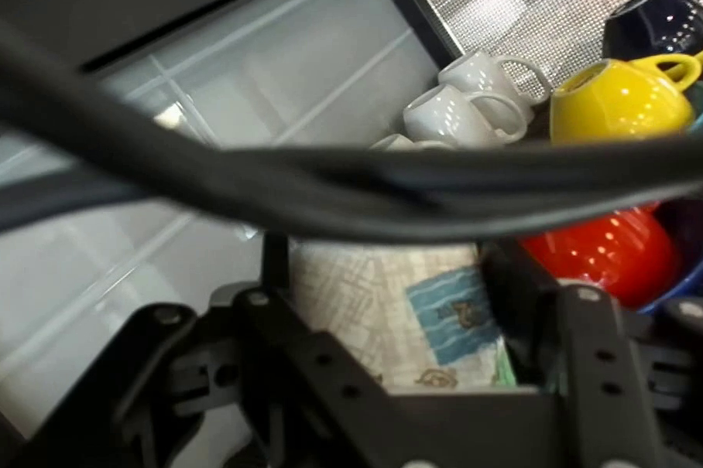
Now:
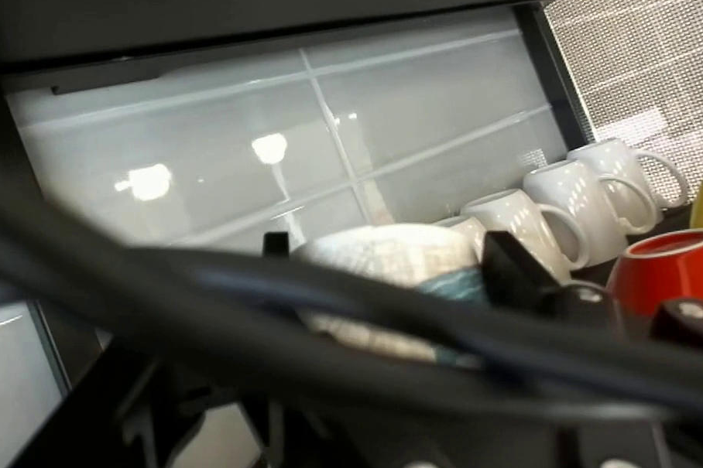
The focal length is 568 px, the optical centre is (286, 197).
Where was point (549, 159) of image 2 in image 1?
[422, 85]
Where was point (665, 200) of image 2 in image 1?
[531, 99]
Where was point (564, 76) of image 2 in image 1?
out of view
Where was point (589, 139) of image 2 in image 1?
[455, 53]
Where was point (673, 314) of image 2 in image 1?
on the gripper
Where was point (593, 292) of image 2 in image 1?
on the gripper
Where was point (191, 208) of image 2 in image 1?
[83, 258]
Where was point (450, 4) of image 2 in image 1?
out of view
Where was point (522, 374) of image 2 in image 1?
on the gripper
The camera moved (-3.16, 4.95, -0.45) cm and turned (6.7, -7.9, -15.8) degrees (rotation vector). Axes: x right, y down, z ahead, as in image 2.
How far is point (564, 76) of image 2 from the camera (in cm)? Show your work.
Same point in image 1: out of view, so can't triangulate
Depth by eye ≈ 73.9 cm
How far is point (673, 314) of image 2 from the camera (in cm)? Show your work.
Same point in image 1: it moves with the camera, so can't triangulate
Depth by eye ≈ 11.5 cm
